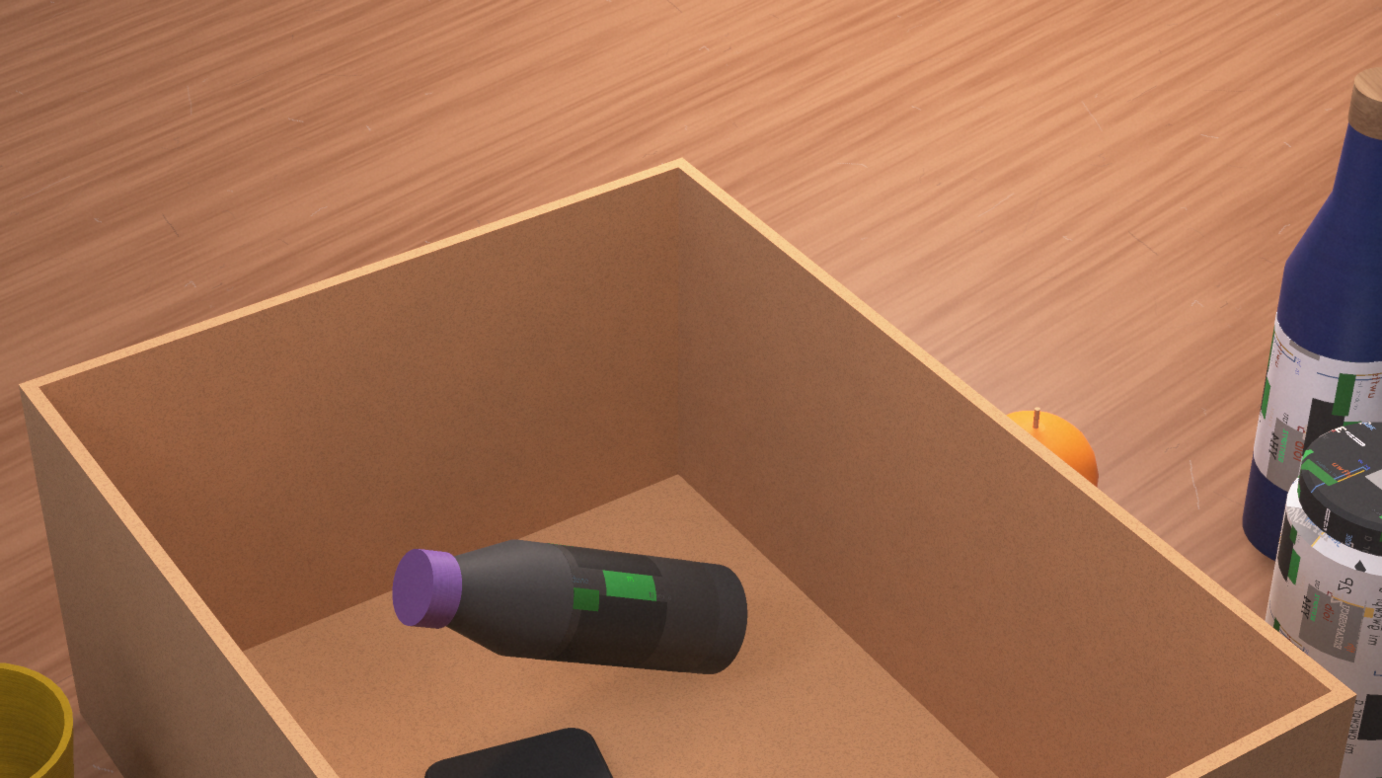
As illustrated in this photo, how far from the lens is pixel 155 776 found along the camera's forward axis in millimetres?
998

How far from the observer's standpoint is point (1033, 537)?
3.162ft

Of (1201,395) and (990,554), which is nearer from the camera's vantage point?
(990,554)

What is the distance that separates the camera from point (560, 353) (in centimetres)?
112.0

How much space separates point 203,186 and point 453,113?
0.15m

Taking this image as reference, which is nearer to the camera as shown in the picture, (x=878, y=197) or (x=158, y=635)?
(x=158, y=635)

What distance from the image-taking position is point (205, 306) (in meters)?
1.32

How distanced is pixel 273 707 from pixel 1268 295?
0.67 m

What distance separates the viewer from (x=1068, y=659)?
97.1 centimetres

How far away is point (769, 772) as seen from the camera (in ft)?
3.43

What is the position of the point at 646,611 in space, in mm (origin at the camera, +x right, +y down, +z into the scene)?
(-18, 90, 1040)

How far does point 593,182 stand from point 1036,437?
0.37m

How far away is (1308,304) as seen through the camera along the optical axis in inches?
42.53

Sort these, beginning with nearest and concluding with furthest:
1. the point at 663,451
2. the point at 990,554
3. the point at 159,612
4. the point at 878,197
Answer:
the point at 159,612 → the point at 990,554 → the point at 663,451 → the point at 878,197

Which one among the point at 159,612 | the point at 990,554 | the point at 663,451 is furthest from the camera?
the point at 663,451

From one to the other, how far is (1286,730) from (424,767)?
0.37 meters

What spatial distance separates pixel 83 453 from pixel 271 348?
4.33 inches

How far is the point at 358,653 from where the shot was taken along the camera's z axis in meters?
1.10

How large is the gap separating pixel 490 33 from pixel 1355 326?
2.123 ft

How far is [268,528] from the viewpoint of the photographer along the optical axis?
1076mm

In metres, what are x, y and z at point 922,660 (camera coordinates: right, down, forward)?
(0.095, 0.112, 1.065)

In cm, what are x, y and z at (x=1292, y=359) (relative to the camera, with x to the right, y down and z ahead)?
(25.6, -1.2, 110.0)
